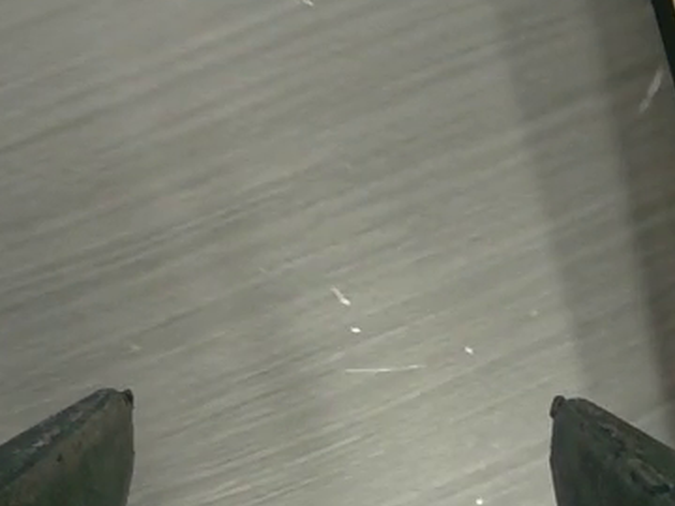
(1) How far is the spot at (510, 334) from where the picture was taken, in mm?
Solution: 391 millimetres.
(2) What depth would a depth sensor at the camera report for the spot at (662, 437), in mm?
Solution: 388 millimetres.
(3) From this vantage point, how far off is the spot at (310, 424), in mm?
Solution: 383 millimetres.
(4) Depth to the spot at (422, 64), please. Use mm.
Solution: 402 millimetres.
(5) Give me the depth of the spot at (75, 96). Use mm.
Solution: 394 millimetres.
